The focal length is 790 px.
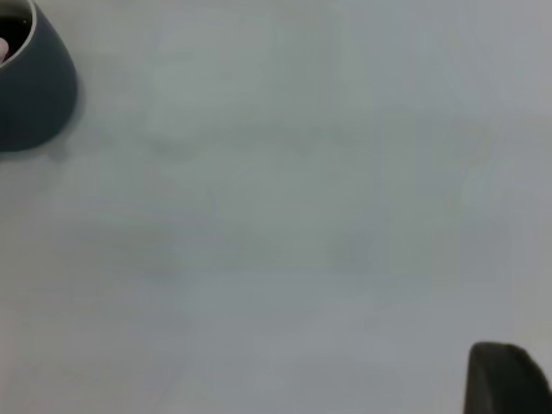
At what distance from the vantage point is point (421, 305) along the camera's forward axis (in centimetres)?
50.4

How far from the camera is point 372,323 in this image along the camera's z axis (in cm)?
49.7

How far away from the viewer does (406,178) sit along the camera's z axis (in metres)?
0.546

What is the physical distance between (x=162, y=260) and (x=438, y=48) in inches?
10.39

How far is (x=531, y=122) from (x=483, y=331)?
0.164 meters

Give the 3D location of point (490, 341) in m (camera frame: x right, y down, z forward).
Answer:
(0.132, 0.083, 0.494)

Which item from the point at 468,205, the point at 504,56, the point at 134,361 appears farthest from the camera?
the point at 504,56

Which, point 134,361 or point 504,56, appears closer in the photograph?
point 134,361

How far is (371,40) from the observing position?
60.1cm

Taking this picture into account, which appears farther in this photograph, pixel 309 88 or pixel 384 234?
pixel 309 88

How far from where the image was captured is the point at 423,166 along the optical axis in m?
0.550

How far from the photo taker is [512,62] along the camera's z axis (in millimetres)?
592

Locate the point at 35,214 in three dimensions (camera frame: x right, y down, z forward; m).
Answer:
(-0.162, 0.005, 0.529)

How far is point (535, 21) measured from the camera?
2.005ft

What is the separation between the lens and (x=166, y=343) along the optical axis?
1.607 ft

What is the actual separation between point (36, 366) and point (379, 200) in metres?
0.244

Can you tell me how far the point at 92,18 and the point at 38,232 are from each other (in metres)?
0.185

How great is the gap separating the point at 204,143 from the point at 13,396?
207mm

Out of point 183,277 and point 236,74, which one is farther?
point 236,74

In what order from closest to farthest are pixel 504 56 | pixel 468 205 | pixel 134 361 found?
pixel 134 361 → pixel 468 205 → pixel 504 56

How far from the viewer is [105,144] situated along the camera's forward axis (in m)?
0.555

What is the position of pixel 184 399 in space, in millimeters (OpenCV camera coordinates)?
(-55, 114, 475)

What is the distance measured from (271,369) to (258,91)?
207mm
